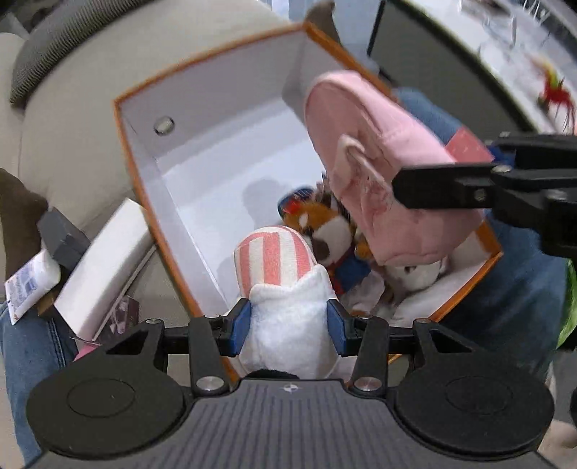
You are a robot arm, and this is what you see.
Any idea how far the spot at (322, 282) is from the spot at (219, 110) (mm)?
Answer:
237 millimeters.
Estimate the distance between the camera and the spot at (322, 282). (in mm)
Answer:
148 millimeters.
Report the depth value at the spot at (101, 419). (in mm)
Answer:
39 millimeters.
Figure out whether the spot at (515, 299) or the spot at (219, 110) is nearer the camera.
Answer:
The spot at (515, 299).
What distance separates the spot at (135, 77) from the camera (mm)?
Answer:
326 millimeters.
Range to the spot at (228, 101) (mm)?
Answer:
268 millimeters.
